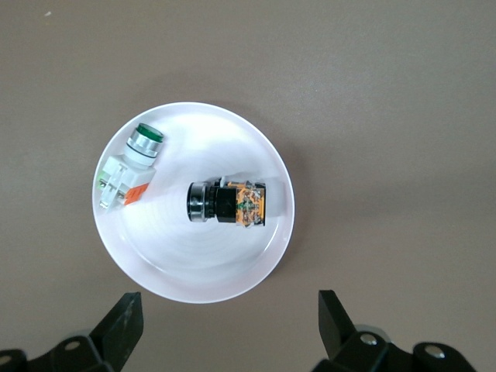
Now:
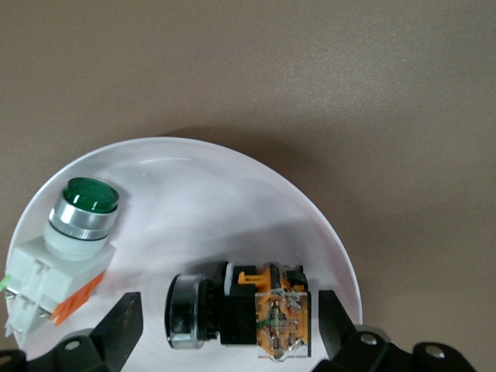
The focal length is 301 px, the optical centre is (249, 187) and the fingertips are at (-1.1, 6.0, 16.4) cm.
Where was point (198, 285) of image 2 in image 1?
[205, 187]
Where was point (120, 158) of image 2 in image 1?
[166, 114]
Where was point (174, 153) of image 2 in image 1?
[196, 113]
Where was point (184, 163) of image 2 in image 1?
[202, 119]
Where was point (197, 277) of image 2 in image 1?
[204, 184]
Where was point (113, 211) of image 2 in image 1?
[161, 142]
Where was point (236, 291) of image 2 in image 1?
[226, 187]
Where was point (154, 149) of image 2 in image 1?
[186, 110]
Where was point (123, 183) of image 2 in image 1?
[165, 130]
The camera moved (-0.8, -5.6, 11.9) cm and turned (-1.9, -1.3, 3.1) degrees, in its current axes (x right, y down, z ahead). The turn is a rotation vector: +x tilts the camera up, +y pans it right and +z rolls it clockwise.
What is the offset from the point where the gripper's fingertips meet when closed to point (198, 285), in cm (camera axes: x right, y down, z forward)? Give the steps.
Match in image 1: (205, 187)
Lens distortion: small
With the camera's turn undone = (205, 187) rotated by (1.9, 1.3, -3.1) degrees = (212, 179)
Parallax in y = 179 − 285 = -106 px
Pixels from centre = 179 − 187 = -8 px
Depth = (focal length × move down − pixels from centre × move ahead) / parallax = (301 × (-5.6) − (-8) × 11.9) / (-106) = (-1685.6 − (-95.2)) / (-106) = -1590.4 / (-106) = 15.0 cm
Right of the camera = (x − centre x) × depth / focal length = (198 − 249) × 15.0 / 301 = -2.5 cm
Down from the camera = (y − centre y) × depth / focal length = (285 − 187) × 15.0 / 301 = 4.9 cm
Offset = (right, down, depth) − fingertips = (-2.5, 4.9, 15.0) − (-1.1, 6.0, 16.4) = (-1.4, -1.1, -1.4) cm
Would the fingertips close on that exact spot? maybe
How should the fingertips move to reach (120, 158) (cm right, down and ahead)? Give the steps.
Match in image 1: (166, 114)
Lens distortion: small
With the camera's turn undone = (166, 114) rotated by (1.9, 1.3, -3.1) degrees = (169, 108)
Parallax in y = 108 − 158 = -50 px
Pixels from centre = 108 − 187 = -79 px
Depth = (focal length × move down − pixels from centre × move ahead) / parallax = (301 × (-5.6) − (-79) × 11.9) / (-50) = (-1685.6 − (-940.1)) / (-50) = -745.5 / (-50) = 14.9 cm
Right of the camera = (x − centre x) × depth / focal length = (120 − 249) × 14.9 / 301 = -6.4 cm
Down from the camera = (y − centre y) × depth / focal length = (158 − 187) × 14.9 / 301 = -1.4 cm
Offset = (right, down, depth) − fingertips = (-6.4, -1.4, 14.9) − (-1.1, 6.0, 16.4) = (-5.3, -7.4, -1.5) cm
Would the fingertips close on that exact spot? no
